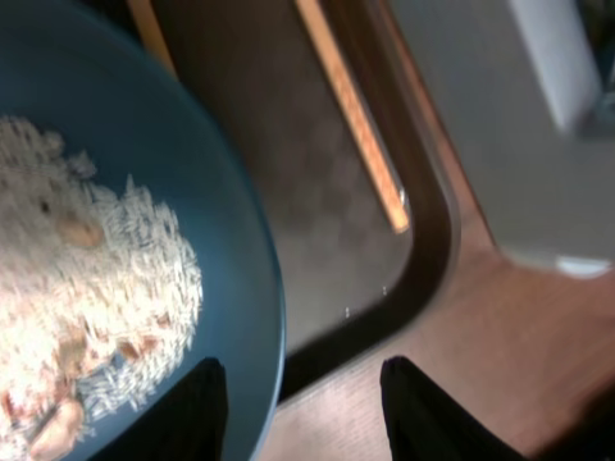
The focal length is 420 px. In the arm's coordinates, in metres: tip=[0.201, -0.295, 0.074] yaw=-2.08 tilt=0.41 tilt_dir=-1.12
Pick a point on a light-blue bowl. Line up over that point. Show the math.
Light-blue bowl: pixel (50, 69)
Going straight down, the gripper lands at: (261, 309)
Offset right in the picture: about -0.067 m
Offset up in the picture: about 0.079 m
Picture right, in the arm's axes = (cos(yaw), sin(yaw)) = (cos(-2.08), sin(-2.08)) = (-0.487, -0.873)
Picture up, in the arm's axes = (-sin(yaw), cos(yaw)) = (0.873, -0.487)
Move = offset right * picture right + offset up * picture up = -0.067 * (-0.487, -0.873) + 0.079 * (0.873, -0.487) = (0.102, 0.020) m
Target = tip + move = (0.201, -0.295) + (0.102, 0.020) = (0.303, -0.275) m
Distance to move = sqrt(0.102^2 + 0.020^2) = 0.104 m
Already lined up (within 0.02 m)? 0.104 >= 0.02, so no
